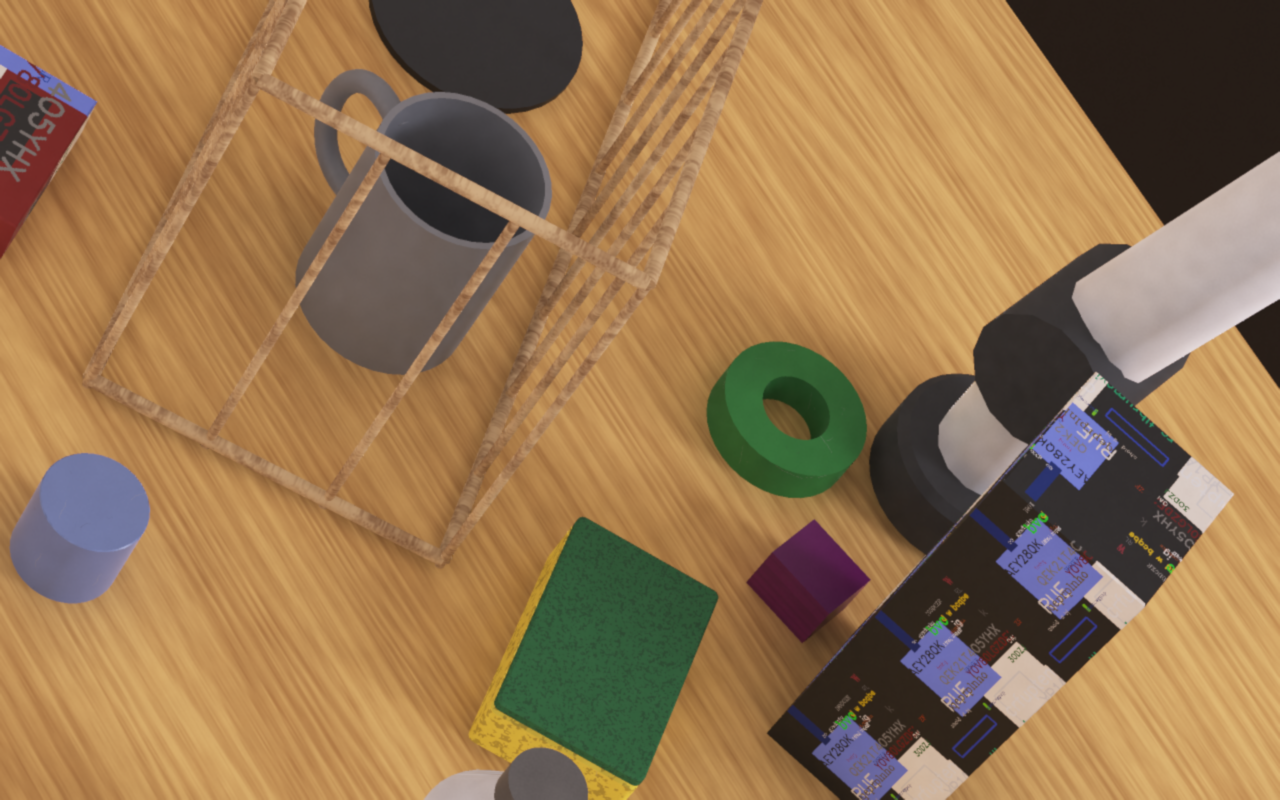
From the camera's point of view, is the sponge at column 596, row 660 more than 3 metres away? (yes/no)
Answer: no
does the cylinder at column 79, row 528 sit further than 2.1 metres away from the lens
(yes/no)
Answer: no
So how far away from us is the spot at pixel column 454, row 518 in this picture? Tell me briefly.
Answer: 1.60 metres, roughly.
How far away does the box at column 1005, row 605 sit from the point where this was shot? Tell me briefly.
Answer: Depth: 1.49 metres.
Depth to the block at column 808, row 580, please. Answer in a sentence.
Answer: It's roughly 1.63 metres from the lens.
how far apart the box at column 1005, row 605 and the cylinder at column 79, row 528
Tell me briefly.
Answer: roughly 0.35 metres
